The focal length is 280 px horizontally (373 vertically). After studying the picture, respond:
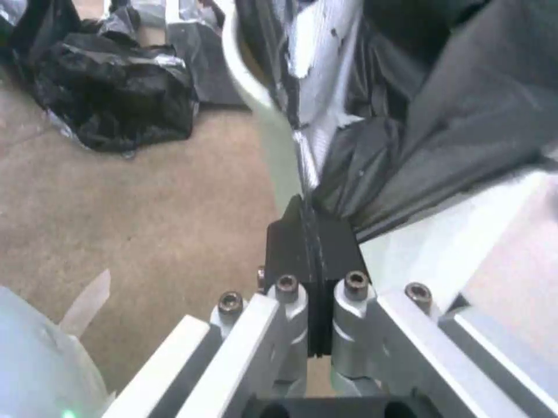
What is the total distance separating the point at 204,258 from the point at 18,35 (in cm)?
57.2

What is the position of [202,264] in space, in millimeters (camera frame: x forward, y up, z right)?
(567, -84, -155)

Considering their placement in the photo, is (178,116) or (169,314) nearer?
(169,314)

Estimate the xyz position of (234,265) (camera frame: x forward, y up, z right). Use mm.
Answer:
(581, -88, -93)

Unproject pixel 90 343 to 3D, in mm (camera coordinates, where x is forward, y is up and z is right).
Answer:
(456, -164, -308)

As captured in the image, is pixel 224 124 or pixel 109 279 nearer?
pixel 109 279

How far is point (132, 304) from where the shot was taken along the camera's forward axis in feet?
1.641

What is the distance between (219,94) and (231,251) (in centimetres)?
41.9

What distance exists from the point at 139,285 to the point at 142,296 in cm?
1.9

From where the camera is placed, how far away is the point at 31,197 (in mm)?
575

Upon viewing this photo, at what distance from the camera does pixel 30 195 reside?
0.577 metres

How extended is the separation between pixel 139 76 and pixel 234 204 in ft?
1.037

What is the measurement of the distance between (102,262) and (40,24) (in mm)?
439

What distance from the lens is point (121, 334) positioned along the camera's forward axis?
1.545 feet

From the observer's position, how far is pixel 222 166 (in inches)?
28.33

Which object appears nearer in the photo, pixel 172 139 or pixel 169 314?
pixel 169 314

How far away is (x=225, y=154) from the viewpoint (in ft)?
2.440

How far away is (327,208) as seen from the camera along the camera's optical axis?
0.125 meters

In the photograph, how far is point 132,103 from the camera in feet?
2.180

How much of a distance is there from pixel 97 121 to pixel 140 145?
0.099 m

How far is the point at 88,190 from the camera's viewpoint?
0.604 meters
